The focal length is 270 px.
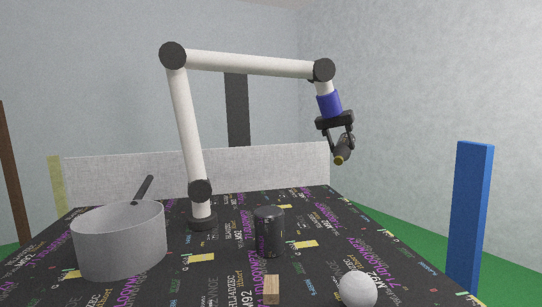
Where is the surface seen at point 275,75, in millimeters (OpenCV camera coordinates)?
(12, -231, 816)

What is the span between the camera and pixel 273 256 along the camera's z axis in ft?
2.160

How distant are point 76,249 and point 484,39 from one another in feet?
8.850

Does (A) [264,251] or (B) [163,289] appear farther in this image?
(A) [264,251]

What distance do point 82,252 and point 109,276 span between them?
0.253 ft

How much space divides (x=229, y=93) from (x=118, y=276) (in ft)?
4.790

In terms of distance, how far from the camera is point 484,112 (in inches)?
82.80

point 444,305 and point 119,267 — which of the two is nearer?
point 444,305

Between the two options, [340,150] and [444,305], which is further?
[340,150]

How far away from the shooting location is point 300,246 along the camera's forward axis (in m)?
0.712

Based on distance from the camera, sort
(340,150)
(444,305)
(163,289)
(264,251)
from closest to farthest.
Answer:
(444,305) < (163,289) < (264,251) < (340,150)

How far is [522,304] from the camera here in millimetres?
1658

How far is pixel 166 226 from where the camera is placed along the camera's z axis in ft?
2.805

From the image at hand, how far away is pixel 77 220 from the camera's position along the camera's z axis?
2.156 ft

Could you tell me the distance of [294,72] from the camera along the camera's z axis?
0.813 metres

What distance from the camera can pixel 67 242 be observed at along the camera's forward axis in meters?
0.780

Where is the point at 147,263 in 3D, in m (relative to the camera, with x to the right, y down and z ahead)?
(-0.284, 0.255, 0.634)

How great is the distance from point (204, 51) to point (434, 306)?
776 mm

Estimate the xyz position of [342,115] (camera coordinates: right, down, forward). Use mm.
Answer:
(227, -121, 873)

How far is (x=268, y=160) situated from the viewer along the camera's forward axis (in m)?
1.151

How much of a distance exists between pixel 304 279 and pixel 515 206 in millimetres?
2240

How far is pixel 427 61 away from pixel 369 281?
2507 mm

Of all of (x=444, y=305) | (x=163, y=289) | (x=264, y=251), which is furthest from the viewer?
(x=264, y=251)
